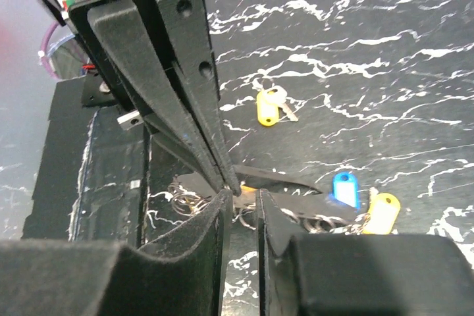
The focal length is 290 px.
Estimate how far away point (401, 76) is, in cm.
32.5
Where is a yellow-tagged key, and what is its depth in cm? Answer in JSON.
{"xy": [383, 210], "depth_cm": 24.7}
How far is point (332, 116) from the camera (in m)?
0.310
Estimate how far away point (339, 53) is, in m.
0.351
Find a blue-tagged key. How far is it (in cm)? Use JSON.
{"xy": [344, 181], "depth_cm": 26.3}
